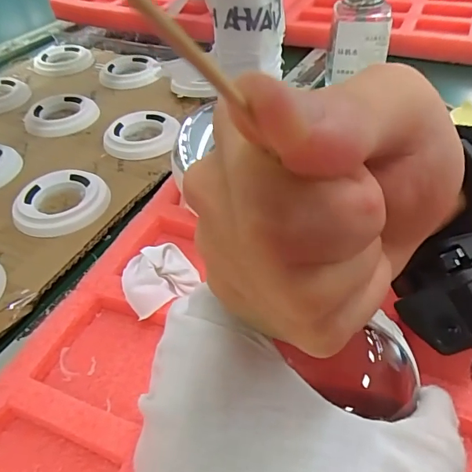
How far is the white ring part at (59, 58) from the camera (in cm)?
54.0
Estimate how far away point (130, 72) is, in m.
0.50
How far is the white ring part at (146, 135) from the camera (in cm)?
39.9
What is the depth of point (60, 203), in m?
0.33
